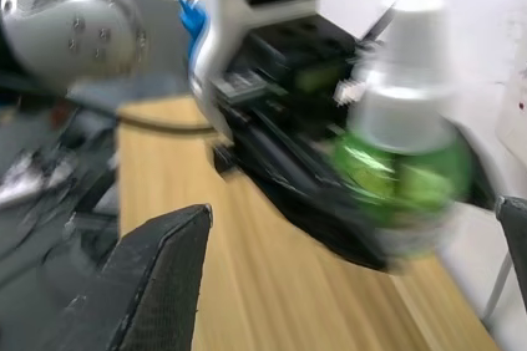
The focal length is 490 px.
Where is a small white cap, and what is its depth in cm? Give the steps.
Position in the image: (396, 117)
Edge pixels: (394, 3), (402, 154)
Size in the image = √((402 − 394)² + (154 − 3)²) = 151 px
Actual size ≈ 4.2 cm
Distance = focal length × actual size / size in the image = 490 × 4.2 / 151 = 13.6 cm
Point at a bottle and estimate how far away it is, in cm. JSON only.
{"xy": [403, 158], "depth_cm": 14.3}
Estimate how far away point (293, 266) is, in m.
0.457
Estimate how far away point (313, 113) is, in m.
0.205
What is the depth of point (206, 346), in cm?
39.2
